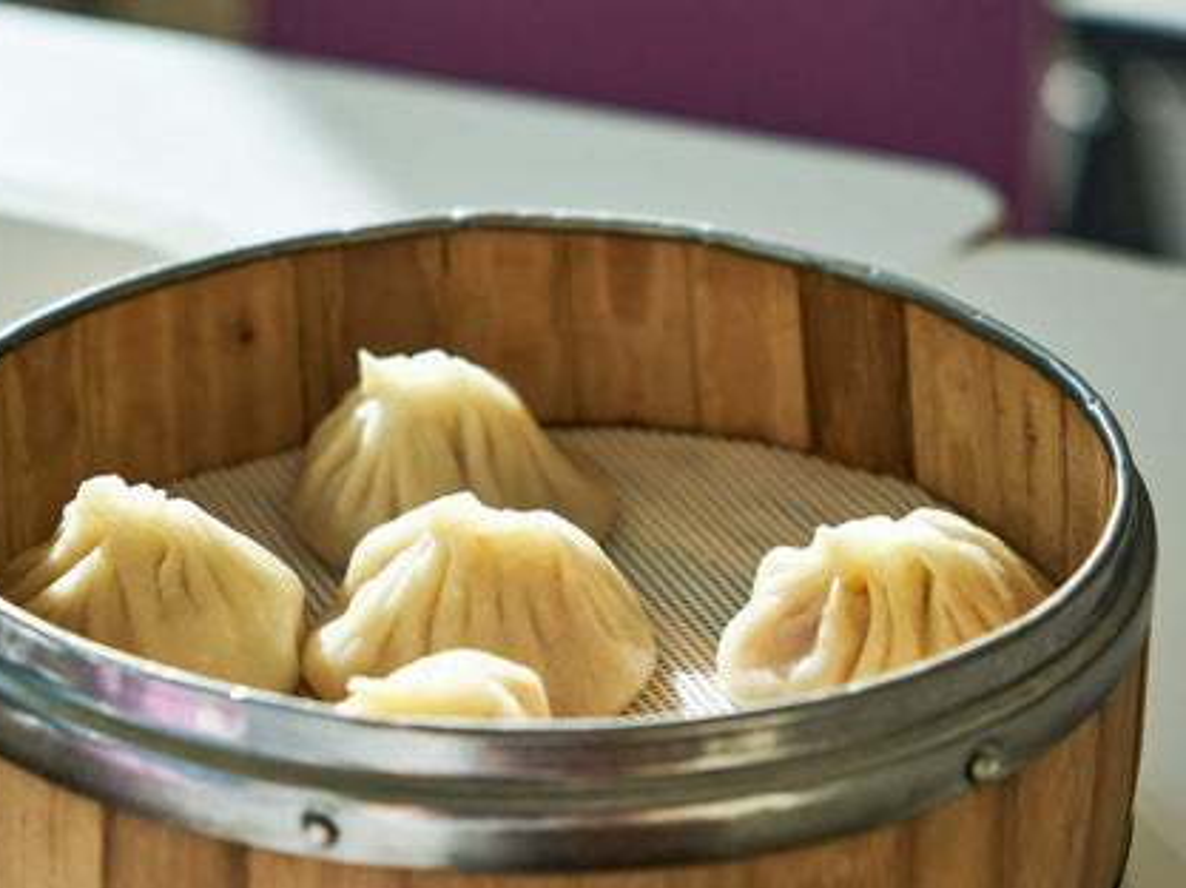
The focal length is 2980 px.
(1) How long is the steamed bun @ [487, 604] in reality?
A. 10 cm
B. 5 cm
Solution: B
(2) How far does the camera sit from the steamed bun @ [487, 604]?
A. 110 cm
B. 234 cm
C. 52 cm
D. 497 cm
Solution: C
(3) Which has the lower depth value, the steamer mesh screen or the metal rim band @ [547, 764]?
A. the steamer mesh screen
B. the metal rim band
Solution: B
